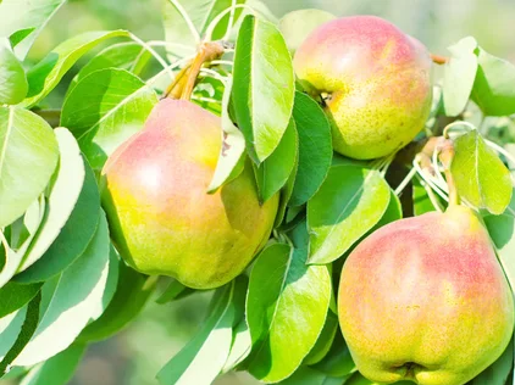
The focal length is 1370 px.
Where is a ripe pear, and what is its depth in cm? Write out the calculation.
Location: (181, 201)
Edges: (144, 126), (227, 282)
Span in the image = sqrt((227 - 144)^2 + (282 - 126)^2) = 177 px
Physical span: about 7.5 cm
Distance from the camera = focal length * physical span / span in the image = 1370 * 7.5 / 177 = 58.1 cm
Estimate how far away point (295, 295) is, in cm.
62.5
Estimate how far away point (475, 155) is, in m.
0.617
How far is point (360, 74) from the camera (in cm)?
63.6
